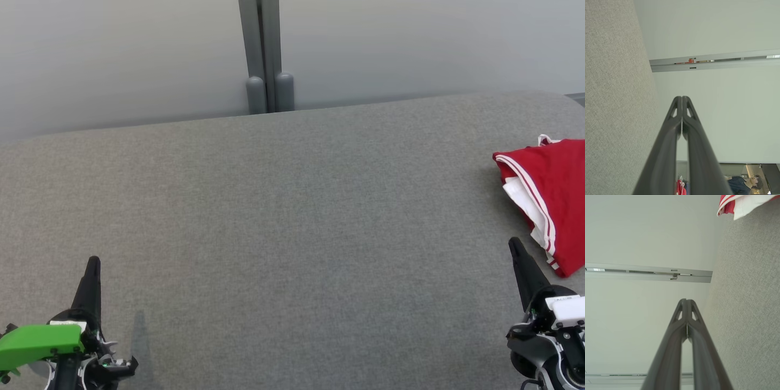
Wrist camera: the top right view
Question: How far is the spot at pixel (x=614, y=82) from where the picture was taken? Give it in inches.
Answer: Looks like 8.6 inches.

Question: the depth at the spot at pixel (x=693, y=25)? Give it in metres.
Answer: Its depth is about 0.565 metres.

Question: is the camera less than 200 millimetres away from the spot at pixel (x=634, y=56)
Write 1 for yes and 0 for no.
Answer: 0

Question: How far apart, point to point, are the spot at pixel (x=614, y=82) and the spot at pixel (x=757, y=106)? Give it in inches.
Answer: It comes to 31.4 inches.

